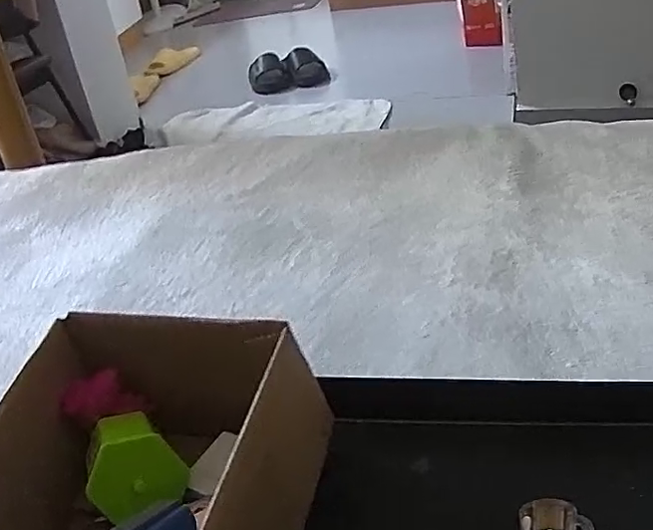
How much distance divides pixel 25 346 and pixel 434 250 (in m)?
0.35

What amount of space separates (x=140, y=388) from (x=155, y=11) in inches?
121.90

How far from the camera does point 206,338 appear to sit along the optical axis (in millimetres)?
383

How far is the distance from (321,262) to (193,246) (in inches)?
5.19

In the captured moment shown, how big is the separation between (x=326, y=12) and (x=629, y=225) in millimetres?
2463

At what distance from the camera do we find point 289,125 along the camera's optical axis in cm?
190.8

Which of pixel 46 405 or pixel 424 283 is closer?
pixel 46 405

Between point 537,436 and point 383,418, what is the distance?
9.0cm

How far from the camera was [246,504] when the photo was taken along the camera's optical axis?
0.30 meters

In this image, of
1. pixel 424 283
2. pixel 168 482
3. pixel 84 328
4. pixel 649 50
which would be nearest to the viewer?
pixel 168 482

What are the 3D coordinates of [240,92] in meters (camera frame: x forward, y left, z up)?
(2.252, 0.272, 0.535)

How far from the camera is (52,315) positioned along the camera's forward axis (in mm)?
619

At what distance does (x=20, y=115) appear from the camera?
1.20m

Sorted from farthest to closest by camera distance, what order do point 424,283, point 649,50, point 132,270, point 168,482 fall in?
point 649,50 > point 132,270 > point 424,283 > point 168,482

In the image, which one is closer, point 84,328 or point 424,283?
point 84,328

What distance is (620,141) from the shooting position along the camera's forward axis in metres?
0.65

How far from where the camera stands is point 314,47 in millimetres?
2482

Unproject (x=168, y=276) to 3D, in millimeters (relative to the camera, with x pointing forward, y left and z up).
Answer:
(634, 137, -8)

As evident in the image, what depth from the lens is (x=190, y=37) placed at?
114.77 inches

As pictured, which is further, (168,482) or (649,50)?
(649,50)

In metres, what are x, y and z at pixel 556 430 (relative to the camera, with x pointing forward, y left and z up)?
(0.390, -0.127, -0.092)

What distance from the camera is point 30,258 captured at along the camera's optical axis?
71.9 cm

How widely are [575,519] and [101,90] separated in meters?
1.87
